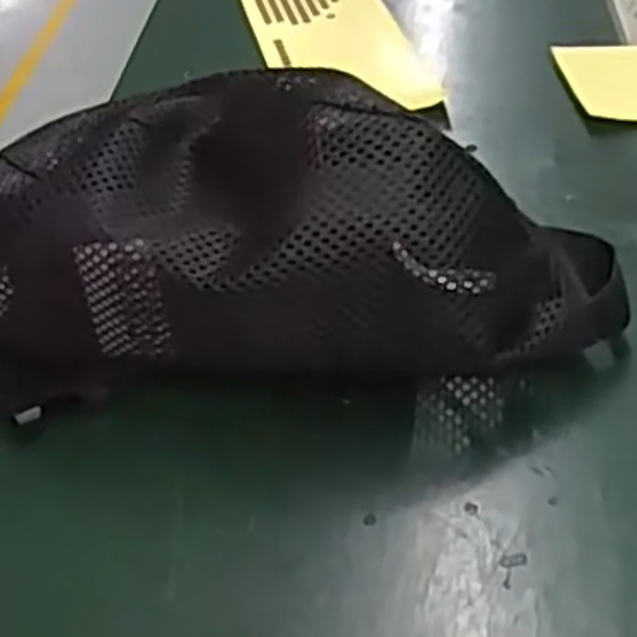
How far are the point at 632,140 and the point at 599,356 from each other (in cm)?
16.7

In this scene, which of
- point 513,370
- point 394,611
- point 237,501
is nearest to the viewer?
point 394,611

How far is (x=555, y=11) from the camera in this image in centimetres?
72.4

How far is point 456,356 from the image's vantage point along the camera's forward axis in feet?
1.200

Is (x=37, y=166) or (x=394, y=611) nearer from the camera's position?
(x=394, y=611)

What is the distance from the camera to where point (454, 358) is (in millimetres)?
367

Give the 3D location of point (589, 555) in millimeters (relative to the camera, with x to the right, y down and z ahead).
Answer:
(87, 76, 336)

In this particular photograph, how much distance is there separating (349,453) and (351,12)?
0.394 meters

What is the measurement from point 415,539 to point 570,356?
0.345 ft

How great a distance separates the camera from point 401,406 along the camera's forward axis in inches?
15.11

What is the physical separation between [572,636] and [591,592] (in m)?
0.017

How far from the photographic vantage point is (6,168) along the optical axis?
15.20 inches

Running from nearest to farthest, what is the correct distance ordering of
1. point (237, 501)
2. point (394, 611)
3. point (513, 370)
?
point (394, 611) → point (237, 501) → point (513, 370)

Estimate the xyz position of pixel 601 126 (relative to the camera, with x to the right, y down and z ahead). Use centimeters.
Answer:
(14.3, -9.8, 52.8)

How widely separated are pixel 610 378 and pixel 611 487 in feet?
0.189

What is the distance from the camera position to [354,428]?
384mm

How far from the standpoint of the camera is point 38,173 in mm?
389

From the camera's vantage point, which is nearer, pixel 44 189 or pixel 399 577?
pixel 399 577

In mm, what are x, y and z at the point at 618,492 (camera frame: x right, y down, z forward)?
(102, 60, 356)

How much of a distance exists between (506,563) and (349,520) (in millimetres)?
54

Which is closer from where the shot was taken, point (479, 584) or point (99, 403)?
point (479, 584)

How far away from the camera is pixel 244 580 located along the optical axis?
32.8 centimetres

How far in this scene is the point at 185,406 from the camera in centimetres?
38.8
